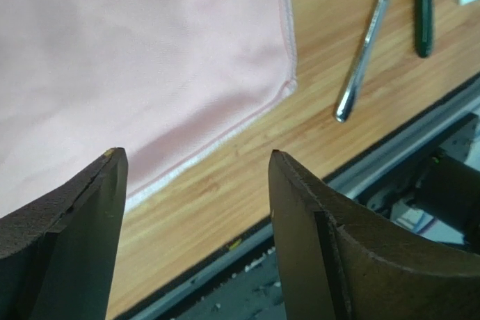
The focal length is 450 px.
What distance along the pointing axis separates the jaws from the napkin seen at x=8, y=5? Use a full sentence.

To be level with the napkin seen at x=8, y=5, the gripper must still advance 0.056 metres.

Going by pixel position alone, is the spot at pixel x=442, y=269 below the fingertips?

Yes.

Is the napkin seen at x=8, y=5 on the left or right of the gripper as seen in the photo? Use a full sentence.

In this image, the napkin seen at x=8, y=5 sits on the gripper's left.

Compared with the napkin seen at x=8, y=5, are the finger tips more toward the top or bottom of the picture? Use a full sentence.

The finger tips are nearer the bottom of the picture than the napkin seen at x=8, y=5.

